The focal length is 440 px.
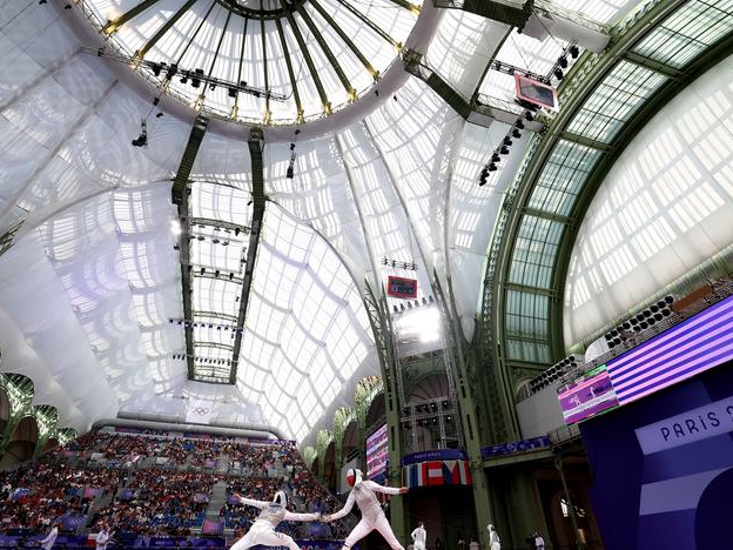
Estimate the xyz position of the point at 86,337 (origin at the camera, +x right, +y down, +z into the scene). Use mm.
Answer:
(-28069, 6299, 44072)

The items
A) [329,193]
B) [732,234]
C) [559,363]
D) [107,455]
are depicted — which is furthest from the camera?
[107,455]

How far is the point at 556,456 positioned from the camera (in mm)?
21914

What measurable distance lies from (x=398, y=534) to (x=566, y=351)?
15.6 meters

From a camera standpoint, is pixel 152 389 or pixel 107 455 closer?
pixel 107 455

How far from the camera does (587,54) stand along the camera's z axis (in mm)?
23614

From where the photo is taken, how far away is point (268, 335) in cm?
5543

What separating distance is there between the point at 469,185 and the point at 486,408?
46.4ft

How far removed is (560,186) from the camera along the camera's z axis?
28.9 meters

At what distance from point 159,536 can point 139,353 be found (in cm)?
3716

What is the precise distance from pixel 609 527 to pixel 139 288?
4596cm

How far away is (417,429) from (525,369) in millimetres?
7947

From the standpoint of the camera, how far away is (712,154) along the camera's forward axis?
2246 centimetres

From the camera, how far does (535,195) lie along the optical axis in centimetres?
2865

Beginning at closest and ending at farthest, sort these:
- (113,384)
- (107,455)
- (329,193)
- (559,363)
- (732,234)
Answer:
(732,234) → (559,363) → (329,193) → (107,455) → (113,384)

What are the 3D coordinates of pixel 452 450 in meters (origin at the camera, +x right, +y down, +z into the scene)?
(4.93, 10.04, 25.37)

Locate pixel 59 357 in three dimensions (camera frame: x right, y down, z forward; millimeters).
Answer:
(-29301, 7901, 41933)

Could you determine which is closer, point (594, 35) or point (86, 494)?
point (594, 35)

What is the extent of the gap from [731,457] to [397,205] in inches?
970

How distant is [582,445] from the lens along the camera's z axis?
69.2 feet

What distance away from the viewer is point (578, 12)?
2201cm

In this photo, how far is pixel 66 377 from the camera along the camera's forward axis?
45446 mm

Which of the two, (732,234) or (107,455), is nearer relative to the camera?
(732,234)
